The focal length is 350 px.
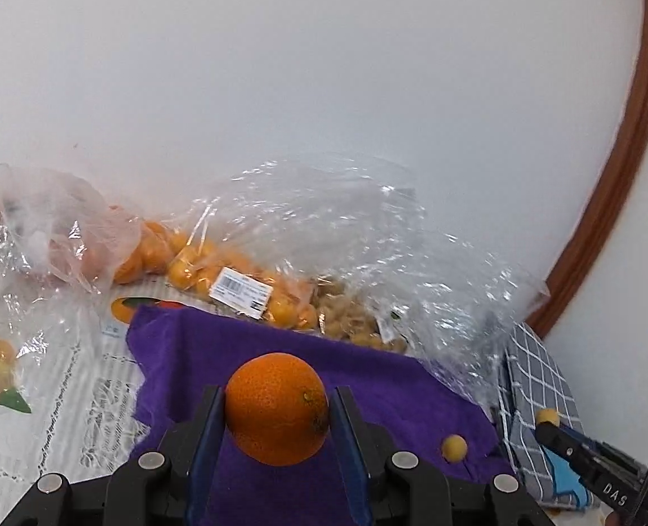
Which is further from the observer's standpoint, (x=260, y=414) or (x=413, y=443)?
(x=413, y=443)

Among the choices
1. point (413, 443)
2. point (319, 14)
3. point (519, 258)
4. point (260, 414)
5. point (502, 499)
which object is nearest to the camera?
point (502, 499)

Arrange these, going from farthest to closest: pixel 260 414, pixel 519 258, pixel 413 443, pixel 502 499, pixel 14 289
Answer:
1. pixel 519 258
2. pixel 413 443
3. pixel 14 289
4. pixel 260 414
5. pixel 502 499

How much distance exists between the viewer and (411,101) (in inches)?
16.49

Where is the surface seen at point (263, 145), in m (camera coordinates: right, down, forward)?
(-0.069, -0.144, 0.400)

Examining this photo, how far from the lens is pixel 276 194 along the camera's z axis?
381 mm

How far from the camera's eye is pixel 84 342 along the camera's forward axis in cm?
22.4

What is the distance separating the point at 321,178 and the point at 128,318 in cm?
23.9

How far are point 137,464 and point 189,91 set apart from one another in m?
0.39

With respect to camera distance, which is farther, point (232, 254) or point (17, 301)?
point (232, 254)

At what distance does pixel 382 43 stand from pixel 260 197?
10.01 inches

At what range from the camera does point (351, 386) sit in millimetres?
329

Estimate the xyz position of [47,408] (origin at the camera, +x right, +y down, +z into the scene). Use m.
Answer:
(-0.183, 0.093, 0.161)

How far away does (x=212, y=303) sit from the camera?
0.34 meters

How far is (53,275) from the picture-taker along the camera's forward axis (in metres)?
0.21

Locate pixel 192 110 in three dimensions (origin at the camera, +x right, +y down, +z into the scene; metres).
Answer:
(-0.145, -0.182, 0.355)

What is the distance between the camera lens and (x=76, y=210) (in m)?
0.24

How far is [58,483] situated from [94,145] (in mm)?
405

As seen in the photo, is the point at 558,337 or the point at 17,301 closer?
the point at 17,301

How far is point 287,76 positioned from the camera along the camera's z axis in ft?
1.20

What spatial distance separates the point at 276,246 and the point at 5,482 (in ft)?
1.13

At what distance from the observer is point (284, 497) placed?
0.19 m

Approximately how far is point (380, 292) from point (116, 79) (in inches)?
15.77
